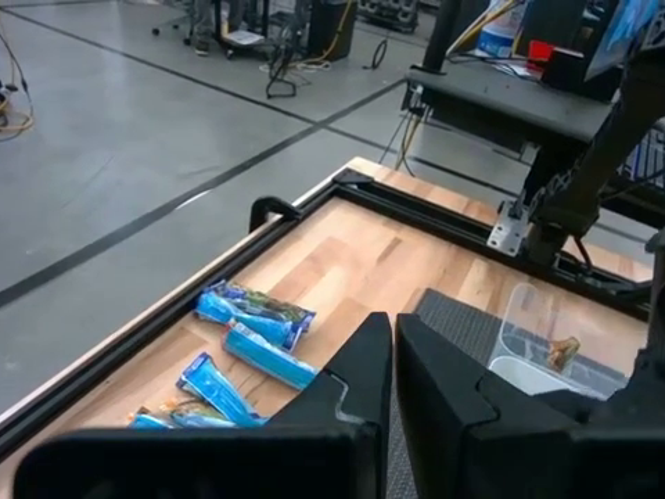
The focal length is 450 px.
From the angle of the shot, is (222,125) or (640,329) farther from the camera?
(222,125)

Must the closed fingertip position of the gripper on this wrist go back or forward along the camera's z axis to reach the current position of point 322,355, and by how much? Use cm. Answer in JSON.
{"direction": "forward", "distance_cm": 41.1}

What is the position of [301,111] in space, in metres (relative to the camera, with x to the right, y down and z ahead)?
(-0.227, -1.019, 3.341)

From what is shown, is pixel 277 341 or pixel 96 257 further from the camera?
pixel 96 257

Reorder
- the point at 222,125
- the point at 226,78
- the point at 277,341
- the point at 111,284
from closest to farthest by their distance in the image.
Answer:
the point at 277,341
the point at 111,284
the point at 222,125
the point at 226,78

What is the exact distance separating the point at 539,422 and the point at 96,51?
174.14 inches

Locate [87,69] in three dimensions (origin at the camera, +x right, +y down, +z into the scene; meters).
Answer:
(-1.802, -1.324, 3.376)

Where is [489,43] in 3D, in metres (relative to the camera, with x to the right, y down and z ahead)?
(0.447, -0.584, 1.253)

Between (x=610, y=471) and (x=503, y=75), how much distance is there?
126.4 centimetres

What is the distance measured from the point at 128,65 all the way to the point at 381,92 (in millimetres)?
2074

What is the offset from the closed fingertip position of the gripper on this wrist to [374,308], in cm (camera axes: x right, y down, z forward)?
(4.2, 5.8, 48.9)

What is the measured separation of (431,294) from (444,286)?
0.103 feet

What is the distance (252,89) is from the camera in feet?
11.648

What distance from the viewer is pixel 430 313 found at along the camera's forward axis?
23.70 inches

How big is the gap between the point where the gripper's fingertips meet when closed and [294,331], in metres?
0.418

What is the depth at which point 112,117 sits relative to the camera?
2.835 meters

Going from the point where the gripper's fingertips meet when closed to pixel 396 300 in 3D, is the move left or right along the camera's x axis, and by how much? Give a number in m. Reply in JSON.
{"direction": "right", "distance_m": 0.074}

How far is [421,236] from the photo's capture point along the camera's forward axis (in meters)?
0.750

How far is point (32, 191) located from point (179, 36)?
282.4 cm

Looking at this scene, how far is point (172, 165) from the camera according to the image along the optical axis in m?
2.473

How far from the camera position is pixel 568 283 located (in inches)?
27.03

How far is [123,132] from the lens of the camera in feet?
8.842

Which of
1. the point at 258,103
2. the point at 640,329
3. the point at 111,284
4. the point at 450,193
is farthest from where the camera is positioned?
the point at 258,103

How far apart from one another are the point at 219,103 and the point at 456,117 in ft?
8.419

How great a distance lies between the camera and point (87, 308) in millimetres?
1614

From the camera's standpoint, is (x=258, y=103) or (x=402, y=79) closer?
(x=258, y=103)

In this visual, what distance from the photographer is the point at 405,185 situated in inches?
34.50
